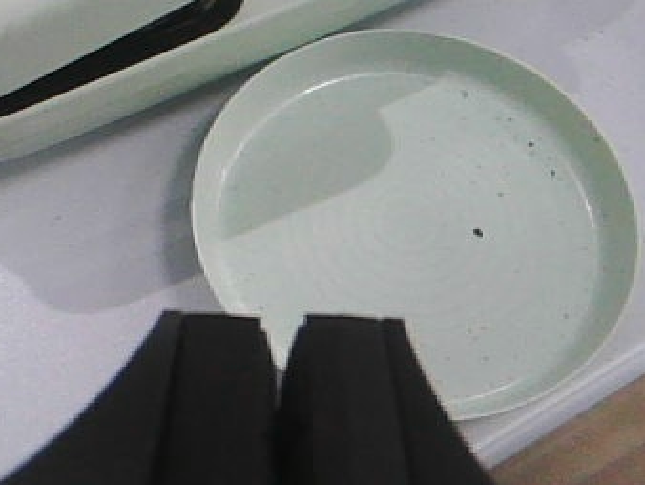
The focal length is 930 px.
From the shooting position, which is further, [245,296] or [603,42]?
[603,42]

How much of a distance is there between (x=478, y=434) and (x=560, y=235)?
0.10 meters

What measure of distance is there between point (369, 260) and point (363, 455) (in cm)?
30.6

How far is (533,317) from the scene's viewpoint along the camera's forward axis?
0.39m

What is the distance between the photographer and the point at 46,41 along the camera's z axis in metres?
0.33

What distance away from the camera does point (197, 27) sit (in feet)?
1.23

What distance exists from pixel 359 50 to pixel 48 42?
0.15 metres

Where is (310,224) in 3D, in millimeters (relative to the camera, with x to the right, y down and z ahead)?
(-5, -8, 399)

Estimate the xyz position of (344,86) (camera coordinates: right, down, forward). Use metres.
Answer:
(0.010, -0.072, 0.432)

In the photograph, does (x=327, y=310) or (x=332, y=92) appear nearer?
(x=327, y=310)

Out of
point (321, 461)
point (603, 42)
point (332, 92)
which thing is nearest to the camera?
point (321, 461)

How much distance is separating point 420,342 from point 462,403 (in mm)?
29

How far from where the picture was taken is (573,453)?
1.18m

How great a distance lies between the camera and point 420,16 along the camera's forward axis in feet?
1.52

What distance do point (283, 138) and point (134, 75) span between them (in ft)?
0.26

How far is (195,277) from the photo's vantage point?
1.273 feet

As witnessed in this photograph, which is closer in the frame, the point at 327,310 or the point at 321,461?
the point at 321,461

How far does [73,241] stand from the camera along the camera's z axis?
15.40 inches

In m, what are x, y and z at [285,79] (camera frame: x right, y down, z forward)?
(-0.017, -0.074, 0.420)

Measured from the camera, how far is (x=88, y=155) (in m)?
0.41

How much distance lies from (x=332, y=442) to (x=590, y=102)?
1.277 feet

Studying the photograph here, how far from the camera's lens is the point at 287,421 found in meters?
0.10

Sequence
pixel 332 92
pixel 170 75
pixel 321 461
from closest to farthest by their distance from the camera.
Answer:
pixel 321 461 < pixel 170 75 < pixel 332 92
